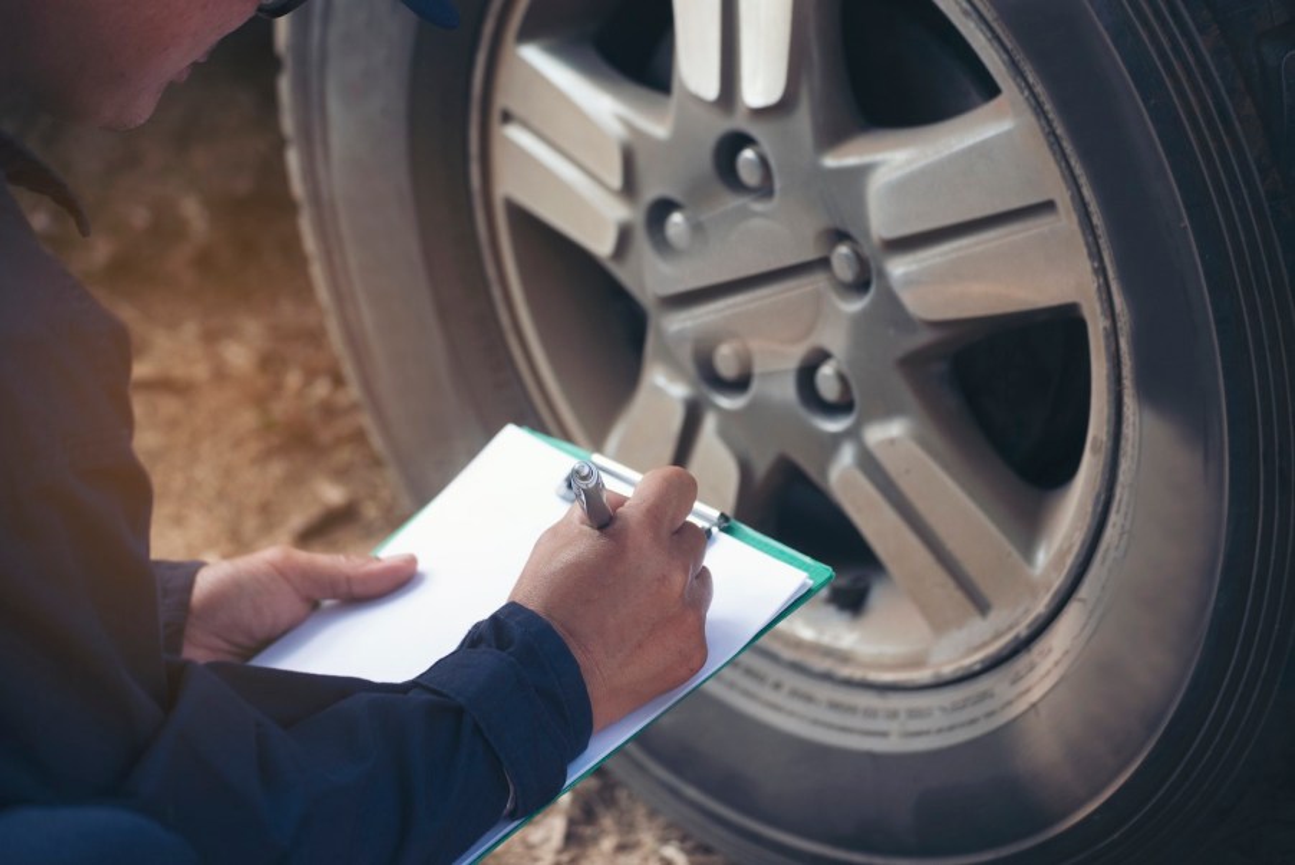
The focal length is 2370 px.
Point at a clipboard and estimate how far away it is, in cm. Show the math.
Pixel: (497, 563)
Opposite edges: (256, 658), (829, 568)
Apparent size = sqrt((829 - 256)**2 + (658 - 568)**2) = 580 px
True size ~ 28.3 cm
Distance from the camera = focal length * true size / apparent size = 2370 * 28.3 / 580 = 115.6 cm
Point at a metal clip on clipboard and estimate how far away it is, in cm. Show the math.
Pixel: (632, 480)
Opposite edges: (563, 477), (730, 522)
Apparent size = sqrt((730 - 563)**2 + (522 - 477)**2) = 173 px
True size ~ 8.3 cm
Distance from the camera = focal length * true size / apparent size = 2370 * 8.3 / 173 = 113.7 cm
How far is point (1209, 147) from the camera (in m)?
0.970
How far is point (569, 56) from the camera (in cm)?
128.4
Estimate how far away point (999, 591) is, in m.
1.144
